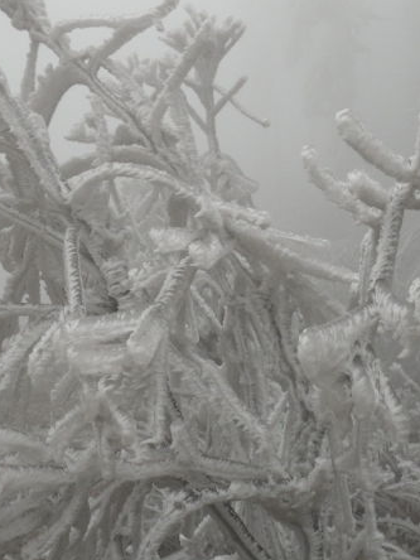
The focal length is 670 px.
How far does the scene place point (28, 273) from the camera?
1312mm

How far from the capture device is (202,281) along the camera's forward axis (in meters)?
1.59

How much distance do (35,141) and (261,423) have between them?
545 millimetres

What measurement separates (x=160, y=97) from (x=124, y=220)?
56cm

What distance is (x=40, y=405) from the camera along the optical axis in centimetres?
431

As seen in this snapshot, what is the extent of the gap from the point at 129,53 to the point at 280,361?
1.57m

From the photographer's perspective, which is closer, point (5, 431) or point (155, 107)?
point (5, 431)

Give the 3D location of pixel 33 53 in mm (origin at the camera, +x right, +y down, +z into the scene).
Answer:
(-342, -440, 1246)

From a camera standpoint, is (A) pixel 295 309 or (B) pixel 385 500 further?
(B) pixel 385 500

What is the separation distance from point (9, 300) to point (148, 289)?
0.38 metres

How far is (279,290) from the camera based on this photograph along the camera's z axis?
1067mm

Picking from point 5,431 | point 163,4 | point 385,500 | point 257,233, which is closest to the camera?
point 5,431

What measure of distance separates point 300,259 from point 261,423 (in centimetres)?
24

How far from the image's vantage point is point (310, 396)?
3.46ft

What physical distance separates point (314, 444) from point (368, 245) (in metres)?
0.34

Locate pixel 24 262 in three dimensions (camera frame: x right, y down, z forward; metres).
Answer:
(-0.37, -0.03, 1.29)

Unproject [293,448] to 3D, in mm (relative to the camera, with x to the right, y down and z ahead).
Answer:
(125, 255, 1052)

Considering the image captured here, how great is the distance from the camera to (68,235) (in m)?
1.02

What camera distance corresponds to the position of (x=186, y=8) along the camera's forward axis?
161cm

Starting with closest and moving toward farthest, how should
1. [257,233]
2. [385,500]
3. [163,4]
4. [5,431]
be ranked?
[5,431]
[257,233]
[163,4]
[385,500]

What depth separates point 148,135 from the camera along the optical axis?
3.77 ft

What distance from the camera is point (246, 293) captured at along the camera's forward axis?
115cm
